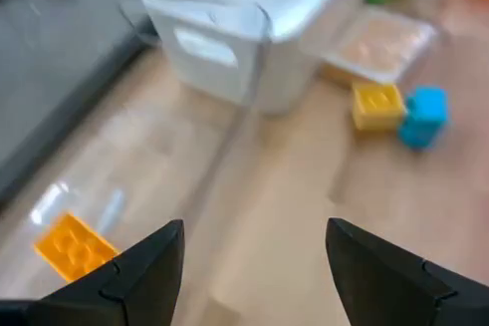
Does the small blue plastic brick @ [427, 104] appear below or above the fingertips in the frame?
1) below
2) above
2

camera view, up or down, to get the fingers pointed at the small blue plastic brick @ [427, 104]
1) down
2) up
2

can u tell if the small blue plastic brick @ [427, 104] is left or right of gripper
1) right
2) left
1

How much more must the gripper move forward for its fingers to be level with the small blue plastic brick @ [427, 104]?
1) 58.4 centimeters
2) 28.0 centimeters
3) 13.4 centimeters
3

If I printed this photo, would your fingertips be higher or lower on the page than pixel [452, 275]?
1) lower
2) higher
2

